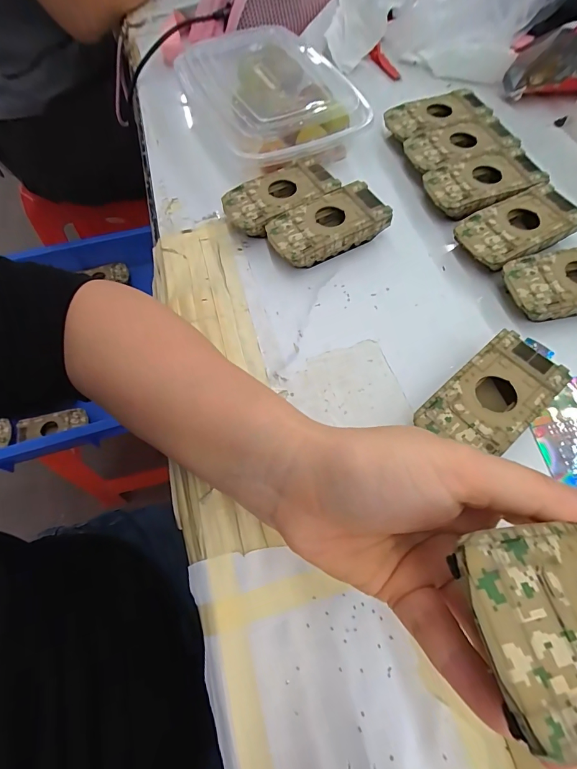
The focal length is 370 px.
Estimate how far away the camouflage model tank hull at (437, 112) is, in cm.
37.3
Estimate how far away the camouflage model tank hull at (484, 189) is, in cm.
32.6
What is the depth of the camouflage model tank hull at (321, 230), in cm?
31.1
